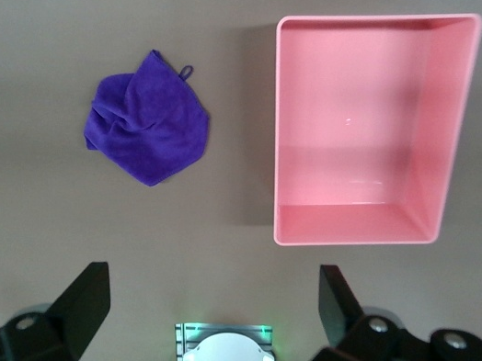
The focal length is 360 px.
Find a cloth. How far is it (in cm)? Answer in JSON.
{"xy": [147, 117], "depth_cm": 54.2}
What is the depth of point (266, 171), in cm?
59.3
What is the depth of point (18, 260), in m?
0.67
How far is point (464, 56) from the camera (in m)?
0.44
